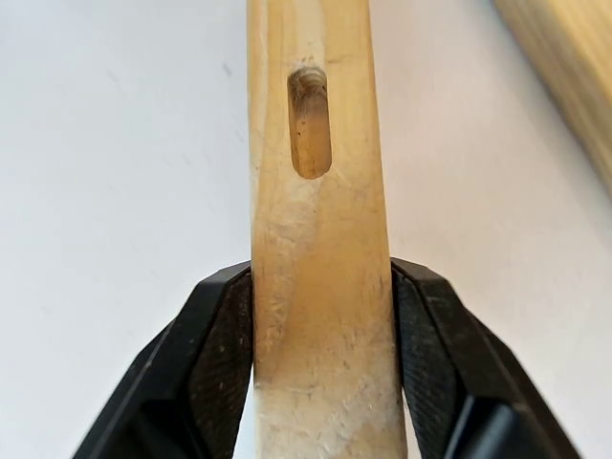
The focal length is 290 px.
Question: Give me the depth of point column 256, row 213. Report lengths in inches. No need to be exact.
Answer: about 3 inches

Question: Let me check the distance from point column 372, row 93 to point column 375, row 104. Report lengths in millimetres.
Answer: about 4 millimetres

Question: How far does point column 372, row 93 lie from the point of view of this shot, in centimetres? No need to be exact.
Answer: about 9 centimetres

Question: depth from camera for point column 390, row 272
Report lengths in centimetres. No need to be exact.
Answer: about 8 centimetres

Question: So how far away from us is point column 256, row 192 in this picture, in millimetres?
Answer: about 83 millimetres

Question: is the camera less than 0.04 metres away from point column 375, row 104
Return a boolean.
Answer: false

